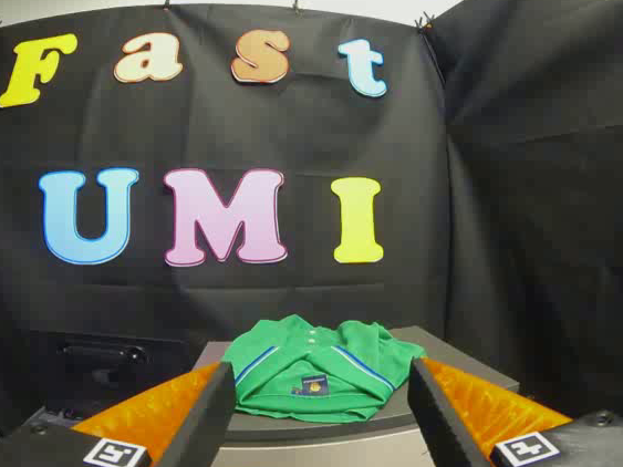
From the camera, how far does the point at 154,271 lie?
938mm

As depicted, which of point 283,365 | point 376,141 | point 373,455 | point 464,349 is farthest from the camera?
point 376,141

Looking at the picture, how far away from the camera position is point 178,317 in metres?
0.936

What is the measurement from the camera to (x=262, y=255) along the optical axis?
1.030 m

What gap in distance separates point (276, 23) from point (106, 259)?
3.554ft

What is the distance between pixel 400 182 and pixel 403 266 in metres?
0.307

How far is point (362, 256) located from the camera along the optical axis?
3.564 ft

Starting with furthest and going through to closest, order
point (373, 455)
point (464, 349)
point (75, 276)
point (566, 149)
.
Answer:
point (464, 349)
point (75, 276)
point (566, 149)
point (373, 455)

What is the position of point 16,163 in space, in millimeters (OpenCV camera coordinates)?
(-947, -242, 851)

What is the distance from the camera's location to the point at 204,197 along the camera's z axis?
1.008 meters

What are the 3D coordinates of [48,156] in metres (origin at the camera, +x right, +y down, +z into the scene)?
(-0.822, -0.262, 0.887)

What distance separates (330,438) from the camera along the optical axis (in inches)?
12.95

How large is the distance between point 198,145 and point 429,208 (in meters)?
0.759

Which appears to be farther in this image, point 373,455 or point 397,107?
point 397,107

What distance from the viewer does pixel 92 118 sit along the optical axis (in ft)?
3.077

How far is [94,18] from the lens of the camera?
959 mm

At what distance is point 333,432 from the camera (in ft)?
1.091

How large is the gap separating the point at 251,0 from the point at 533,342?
1641 millimetres

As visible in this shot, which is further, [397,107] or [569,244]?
[397,107]

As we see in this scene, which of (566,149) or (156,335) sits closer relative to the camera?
(566,149)

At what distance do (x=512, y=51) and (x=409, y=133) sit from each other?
48.1 cm

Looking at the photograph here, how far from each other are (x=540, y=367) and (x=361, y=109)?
3.521ft

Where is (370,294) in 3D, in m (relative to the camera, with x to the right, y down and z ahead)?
(0.177, 0.215, 1.076)
